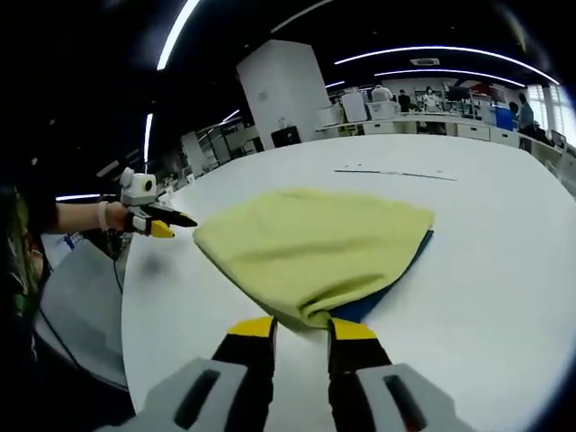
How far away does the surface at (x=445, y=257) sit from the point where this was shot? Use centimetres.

Approx. 14.3 centimetres.

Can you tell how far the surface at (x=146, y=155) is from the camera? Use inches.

Approx. 151.9 inches.

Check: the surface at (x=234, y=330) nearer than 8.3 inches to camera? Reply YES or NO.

YES.

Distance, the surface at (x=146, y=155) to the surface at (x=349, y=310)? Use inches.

Approx. 245.4 inches.

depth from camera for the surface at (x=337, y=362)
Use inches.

Approx. 2.6 inches.

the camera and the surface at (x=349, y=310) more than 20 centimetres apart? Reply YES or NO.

NO.

